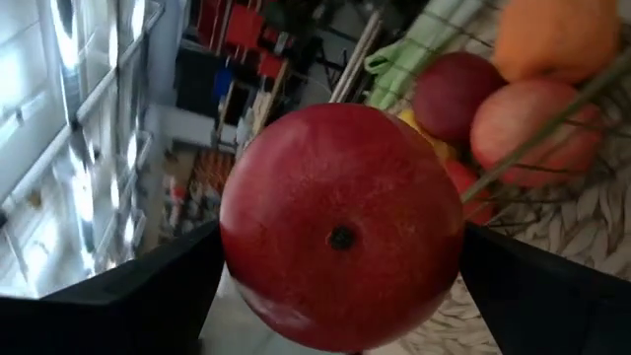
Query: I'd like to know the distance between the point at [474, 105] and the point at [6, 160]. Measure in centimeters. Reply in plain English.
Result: The direct distance between the point at [474, 105] and the point at [6, 160] works out to 468.7 cm.
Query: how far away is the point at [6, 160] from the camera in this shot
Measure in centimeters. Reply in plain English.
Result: The distance from the camera to the point at [6, 160] is 339.9 cm.
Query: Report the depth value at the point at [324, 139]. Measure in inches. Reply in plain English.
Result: The depth of the point at [324, 139] is 3.2 in.
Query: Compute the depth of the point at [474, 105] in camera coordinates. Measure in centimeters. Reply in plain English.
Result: The point at [474, 105] has a depth from the camera of 25.7 cm.
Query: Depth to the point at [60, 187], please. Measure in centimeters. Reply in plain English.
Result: The point at [60, 187] appears at a camera distance of 407.4 cm.
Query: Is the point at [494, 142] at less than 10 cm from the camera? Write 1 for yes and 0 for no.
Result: 0
